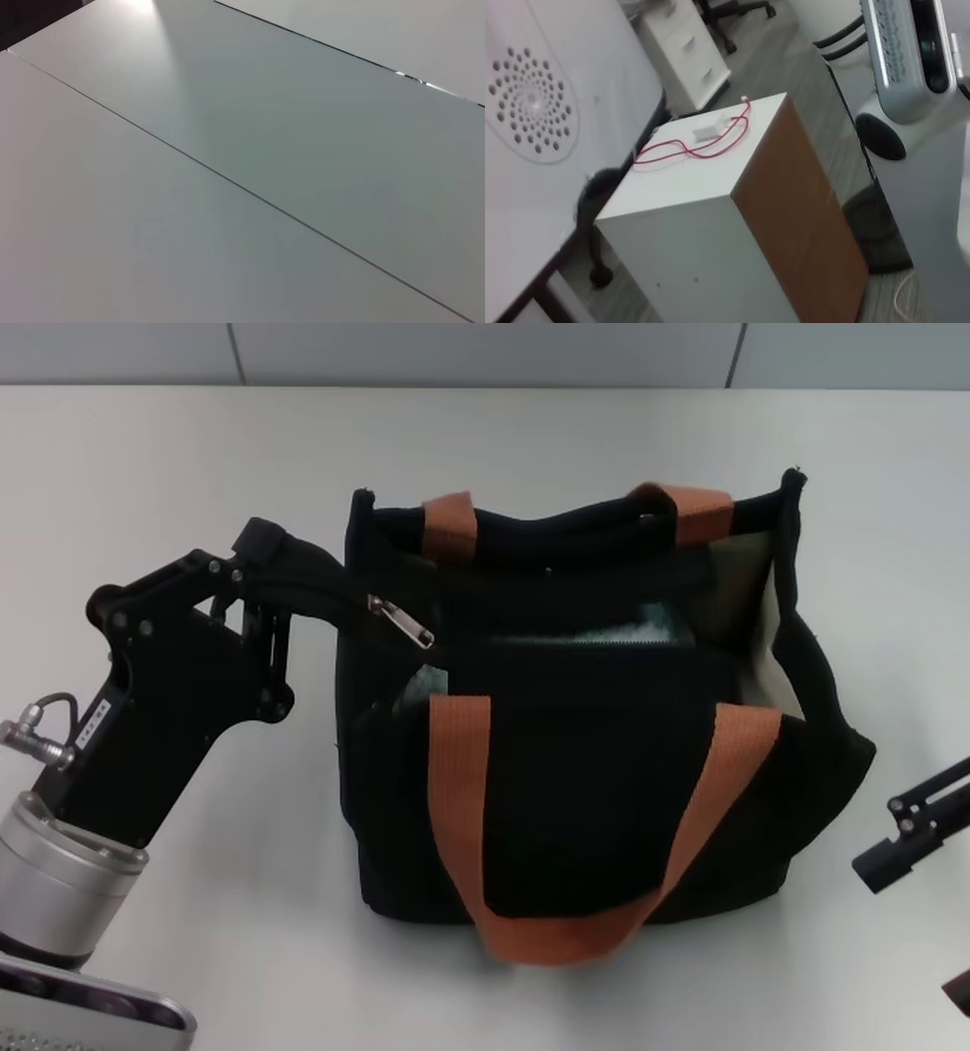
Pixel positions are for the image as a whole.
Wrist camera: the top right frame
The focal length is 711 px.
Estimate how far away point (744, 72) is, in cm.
304.8
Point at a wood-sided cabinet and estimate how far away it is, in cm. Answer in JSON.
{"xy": [754, 245], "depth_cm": 120.0}
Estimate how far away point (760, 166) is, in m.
1.258
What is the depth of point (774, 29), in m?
3.393
